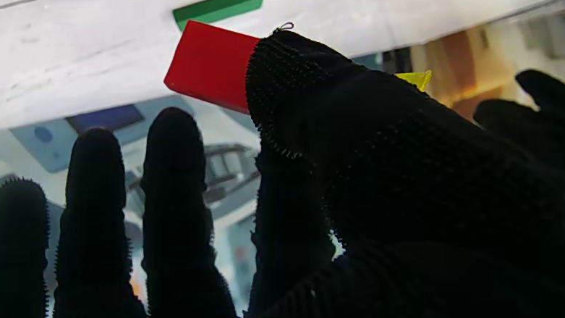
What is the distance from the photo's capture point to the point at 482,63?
62.24 inches

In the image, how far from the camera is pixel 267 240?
0.416 feet

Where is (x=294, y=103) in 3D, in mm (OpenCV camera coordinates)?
(2, -12, 86)

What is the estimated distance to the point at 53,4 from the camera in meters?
0.125

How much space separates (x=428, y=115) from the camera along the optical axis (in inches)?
2.87

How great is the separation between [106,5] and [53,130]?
507 millimetres

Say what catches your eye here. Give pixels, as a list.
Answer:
- red domino (209, 64)

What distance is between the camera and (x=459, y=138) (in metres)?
0.069

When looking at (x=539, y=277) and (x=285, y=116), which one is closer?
(x=539, y=277)

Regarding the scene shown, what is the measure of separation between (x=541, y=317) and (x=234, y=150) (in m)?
0.751

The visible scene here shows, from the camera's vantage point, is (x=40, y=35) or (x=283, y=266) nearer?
(x=283, y=266)

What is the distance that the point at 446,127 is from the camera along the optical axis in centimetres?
7.0

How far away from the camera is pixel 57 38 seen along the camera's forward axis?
0.516 feet

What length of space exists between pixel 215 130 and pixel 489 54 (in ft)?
4.217

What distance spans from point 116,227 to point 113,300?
0.022 m

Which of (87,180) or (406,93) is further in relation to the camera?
(87,180)

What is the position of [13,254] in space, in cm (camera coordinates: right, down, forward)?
(-8.4, 3.0, 11.1)

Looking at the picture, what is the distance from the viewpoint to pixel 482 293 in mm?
57
